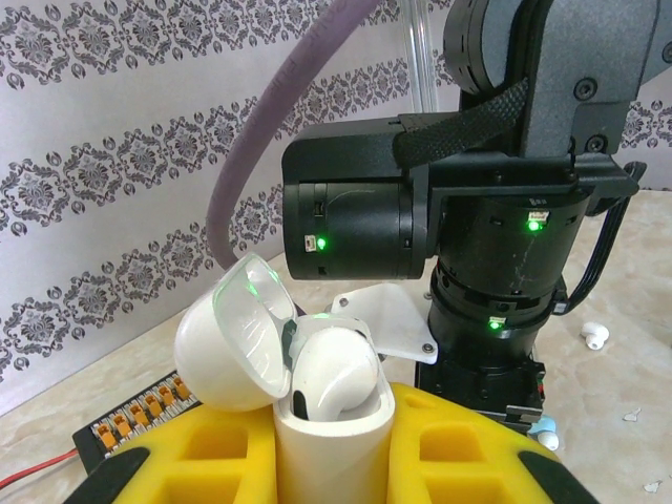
The depth of pixel (542, 144) is 131 mm.
Pixel (135, 263) is at a depth of 513 mm.
The z-distance from the camera to pixel (628, 96) is 121 mm.
Between pixel (165, 180) and pixel (20, 316), the distance is 220 mm.
Pixel (131, 331) has a depth from the camera of 520 mm.
